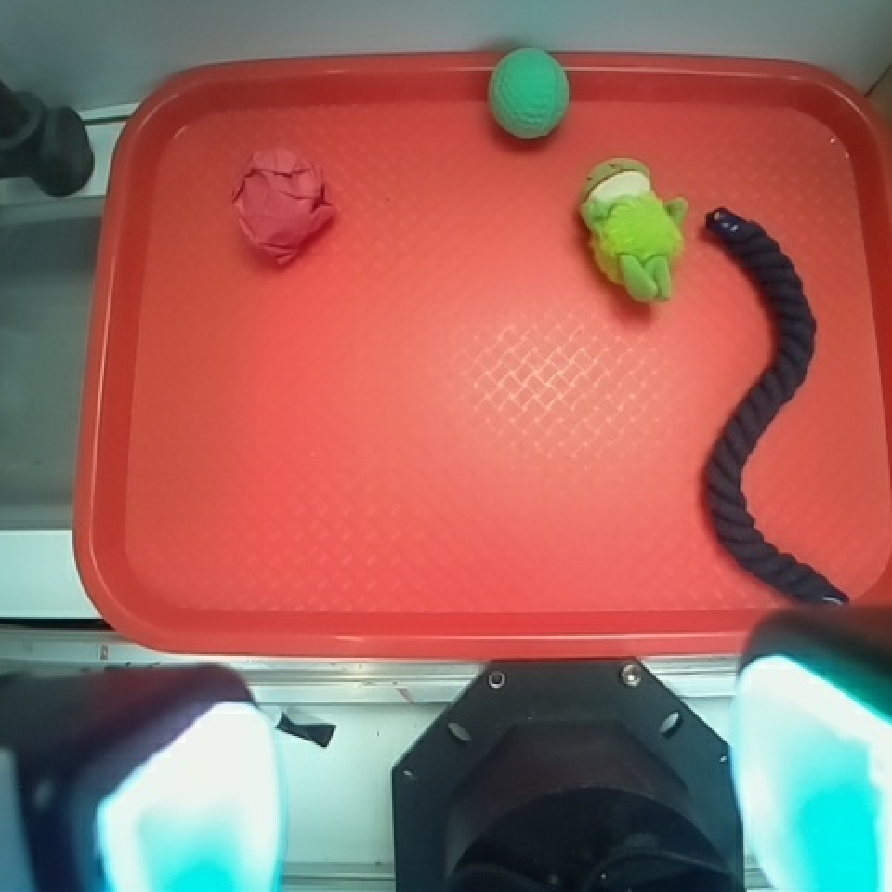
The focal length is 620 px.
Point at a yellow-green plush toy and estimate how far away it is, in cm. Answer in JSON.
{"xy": [634, 231], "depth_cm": 28.3}
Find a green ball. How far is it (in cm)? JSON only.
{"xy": [528, 90], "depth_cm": 29.3}
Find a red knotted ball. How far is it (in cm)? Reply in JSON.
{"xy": [279, 203], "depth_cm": 27.6}
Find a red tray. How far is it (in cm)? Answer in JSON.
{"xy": [415, 623], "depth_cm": 28.3}
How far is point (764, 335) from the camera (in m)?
0.307
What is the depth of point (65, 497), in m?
0.294
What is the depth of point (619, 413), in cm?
30.2
